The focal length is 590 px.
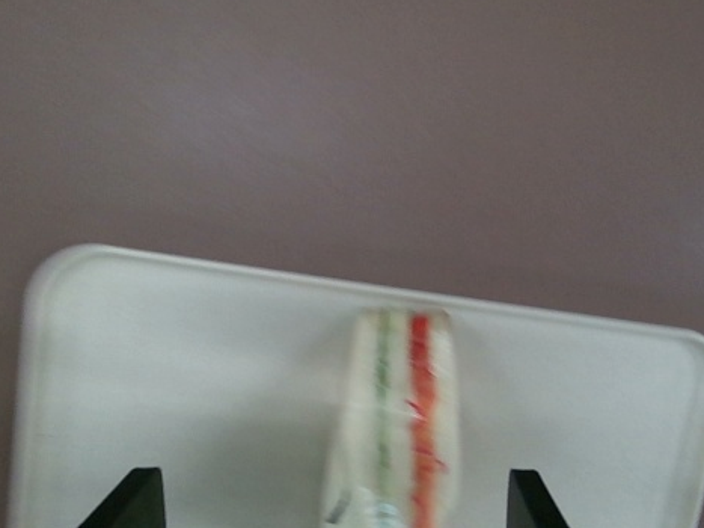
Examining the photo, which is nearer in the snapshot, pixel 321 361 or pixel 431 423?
pixel 431 423

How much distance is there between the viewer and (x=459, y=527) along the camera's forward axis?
1.069 feet

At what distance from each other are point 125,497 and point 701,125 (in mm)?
331

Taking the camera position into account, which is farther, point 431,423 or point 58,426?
point 58,426

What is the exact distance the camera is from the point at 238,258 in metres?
0.308

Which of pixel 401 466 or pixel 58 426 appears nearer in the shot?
pixel 401 466

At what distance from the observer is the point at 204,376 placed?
312 mm

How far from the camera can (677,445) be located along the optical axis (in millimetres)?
328

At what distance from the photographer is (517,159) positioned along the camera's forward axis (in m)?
0.311

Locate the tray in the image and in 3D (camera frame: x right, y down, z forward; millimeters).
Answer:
(169,373), at (-95, 58, 310)

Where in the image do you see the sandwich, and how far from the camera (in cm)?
[395, 471], 24.8 cm

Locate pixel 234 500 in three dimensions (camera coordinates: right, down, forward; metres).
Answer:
(-0.064, 0.130, 0.318)

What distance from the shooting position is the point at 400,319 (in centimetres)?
28.8

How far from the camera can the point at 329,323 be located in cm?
31.2

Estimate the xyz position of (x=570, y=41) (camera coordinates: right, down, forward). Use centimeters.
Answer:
(11.6, -11.7, 30.7)

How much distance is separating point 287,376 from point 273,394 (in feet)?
0.040

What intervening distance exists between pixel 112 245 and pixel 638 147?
28.4 cm

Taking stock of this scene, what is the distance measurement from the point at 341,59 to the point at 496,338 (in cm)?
16.8

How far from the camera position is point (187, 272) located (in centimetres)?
30.6
